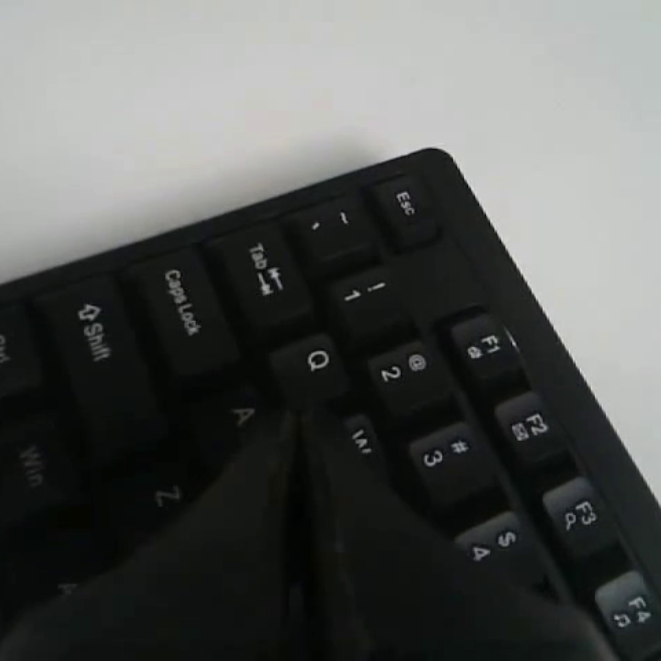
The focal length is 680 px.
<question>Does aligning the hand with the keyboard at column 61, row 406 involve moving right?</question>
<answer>no</answer>
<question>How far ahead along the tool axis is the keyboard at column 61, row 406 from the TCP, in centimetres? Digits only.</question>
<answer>1.8</answer>
